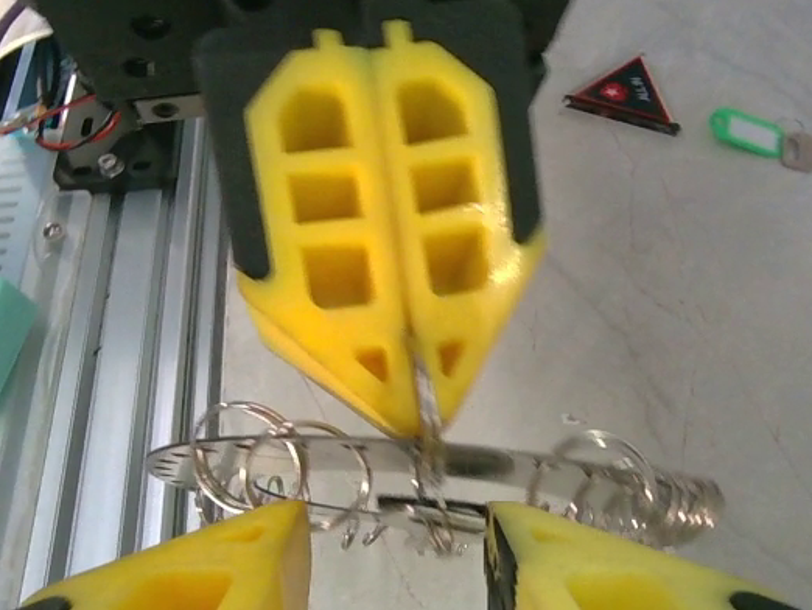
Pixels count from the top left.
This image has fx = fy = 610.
Is the list [the triangular tag located at (624, 95), the small silver key located at (805, 153)] already sorted by image x from smallest to largest, with x growing rightward?
[A] no
[B] yes
[B]
After rotating this photo by 360 degrees, is the small silver key located at (805, 153) to the left or right of the triangular tag located at (624, 95)?
[A] right
[B] left
[A]
